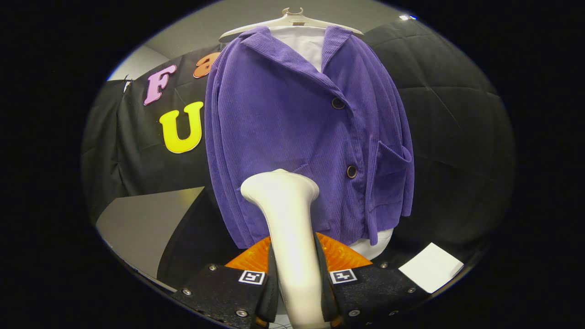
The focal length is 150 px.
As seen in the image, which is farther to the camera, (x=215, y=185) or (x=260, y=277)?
(x=215, y=185)

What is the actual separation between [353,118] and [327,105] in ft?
0.144

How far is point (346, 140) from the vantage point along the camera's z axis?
0.203 meters

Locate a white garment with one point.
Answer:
(303, 43)

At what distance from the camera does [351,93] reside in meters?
0.196

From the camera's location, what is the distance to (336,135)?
20.7 cm

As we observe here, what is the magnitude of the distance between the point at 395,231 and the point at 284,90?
2.886 feet

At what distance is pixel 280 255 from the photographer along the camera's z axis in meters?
0.099

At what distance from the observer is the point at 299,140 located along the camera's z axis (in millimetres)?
217

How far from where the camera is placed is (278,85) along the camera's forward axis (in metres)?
0.191

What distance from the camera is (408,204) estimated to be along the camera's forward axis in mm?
217

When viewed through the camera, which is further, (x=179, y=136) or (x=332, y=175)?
(x=179, y=136)

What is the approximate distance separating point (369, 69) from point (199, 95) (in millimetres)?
873

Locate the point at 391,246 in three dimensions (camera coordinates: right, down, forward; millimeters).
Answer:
(527, 481, 597)

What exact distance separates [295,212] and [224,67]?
0.285 m

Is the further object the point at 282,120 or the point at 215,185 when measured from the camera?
the point at 215,185

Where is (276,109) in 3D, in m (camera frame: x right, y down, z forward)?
(-0.030, -0.104, 0.204)

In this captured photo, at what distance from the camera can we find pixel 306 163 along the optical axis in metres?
0.225
